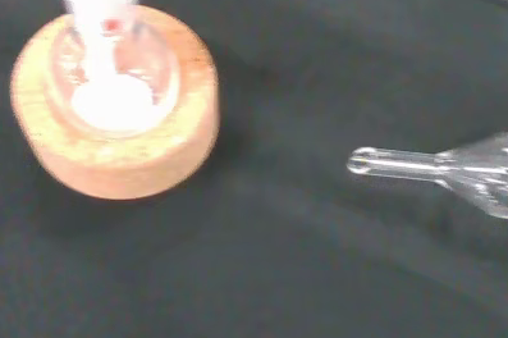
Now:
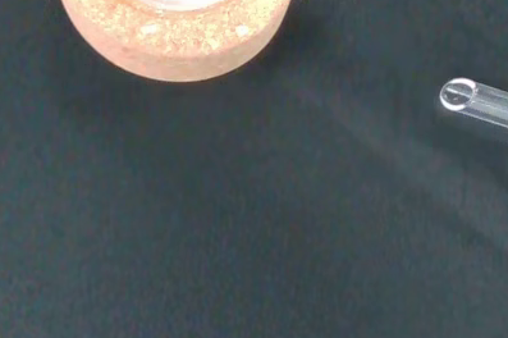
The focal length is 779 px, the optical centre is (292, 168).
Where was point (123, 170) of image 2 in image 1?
[102, 275]
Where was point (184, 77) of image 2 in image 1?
[144, 191]
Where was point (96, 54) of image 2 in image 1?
[70, 190]
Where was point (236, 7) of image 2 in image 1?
[169, 124]
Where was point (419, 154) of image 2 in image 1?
[344, 216]
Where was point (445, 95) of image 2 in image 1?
[352, 164]
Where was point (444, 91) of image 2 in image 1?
[350, 161]
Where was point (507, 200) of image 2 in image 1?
[426, 239]
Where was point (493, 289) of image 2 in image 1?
[432, 313]
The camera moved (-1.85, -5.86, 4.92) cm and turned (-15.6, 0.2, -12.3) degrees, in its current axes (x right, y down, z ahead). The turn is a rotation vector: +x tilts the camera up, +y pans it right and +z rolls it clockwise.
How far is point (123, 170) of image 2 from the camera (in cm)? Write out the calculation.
In image 1: (102, 275)
Lens distortion: small
With the camera's turn undone = (102, 275) rotated by (15.6, -0.2, 12.3) degrees = (102, 19)
Shift in y = 19 − 170 = -151 px
Pixels from centre = 19 − 168 = -149 px
Depth = (focal length × move down − pixels from centre × move ahead) / shift = (779 × (-5.86) − (-149) × 4.92) / (-151) = (-4564.94 − (-733.08)) / (-151) = -3831.86 / (-151) = 25.4 cm
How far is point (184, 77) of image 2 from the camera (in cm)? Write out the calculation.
In image 1: (144, 191)
Lens distortion: small
With the camera's turn undone = (144, 191) rotated by (15.6, -0.2, 12.3) degrees = (158, -57)
Shift in y = -57 − 77 = -134 px
Pixels from centre = -57 − 168 = -225 px
Depth = (focal length × move down − pixels from centre × move ahead) / shift = (779 × (-5.86) − (-225) × 4.92) / (-134) = (-4564.94 − (-1107)) / (-134) = -3457.94 / (-134) = 25.8 cm
